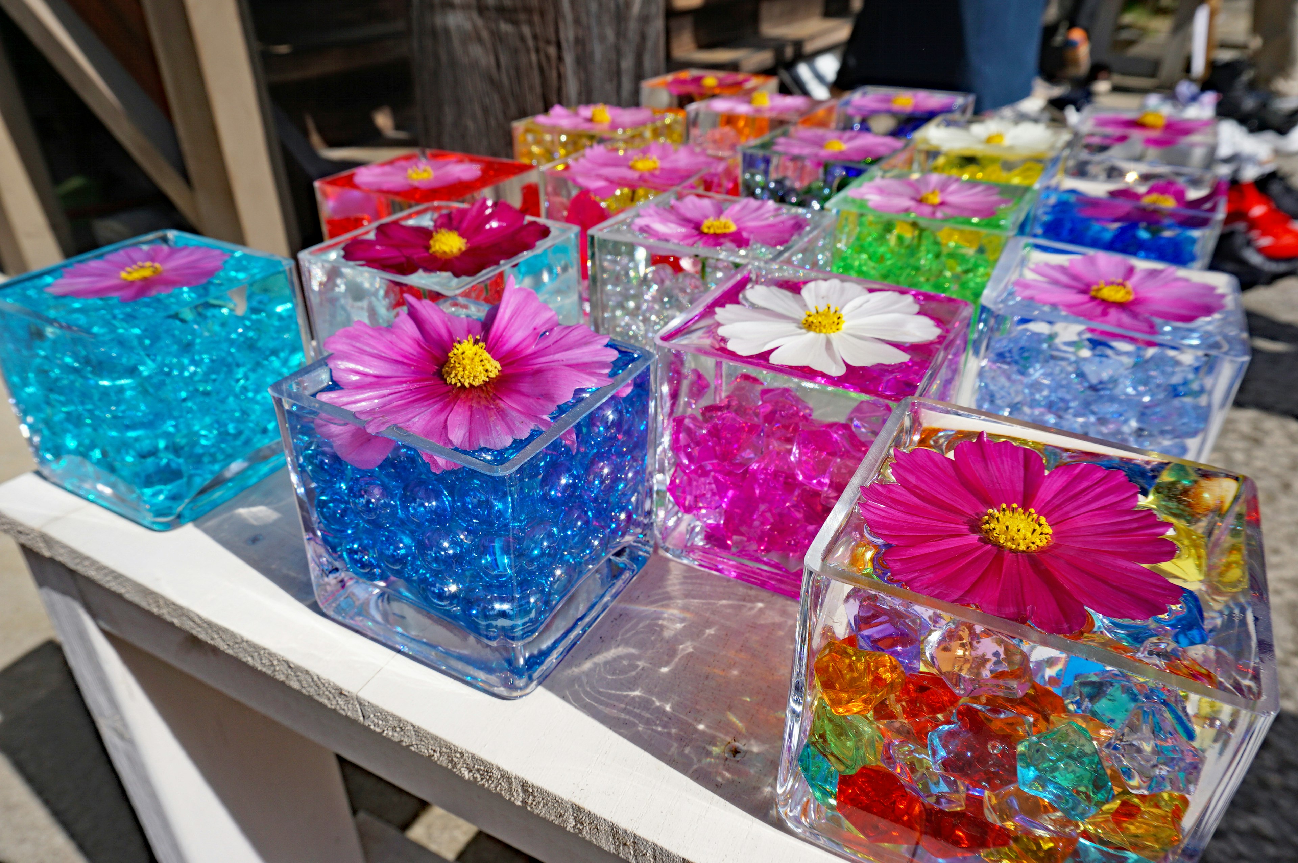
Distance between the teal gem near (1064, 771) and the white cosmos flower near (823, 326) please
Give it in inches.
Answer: Approximately 5.1 in.
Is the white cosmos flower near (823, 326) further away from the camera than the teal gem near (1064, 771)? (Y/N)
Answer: Y.
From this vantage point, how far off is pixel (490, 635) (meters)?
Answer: Approximately 0.269 m.
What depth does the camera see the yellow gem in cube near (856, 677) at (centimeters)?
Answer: Approximately 22.7 cm.
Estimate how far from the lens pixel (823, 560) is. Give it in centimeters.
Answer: Approximately 22.0 cm.
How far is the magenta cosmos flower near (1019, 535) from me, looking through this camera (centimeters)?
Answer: Approximately 22.5 cm.
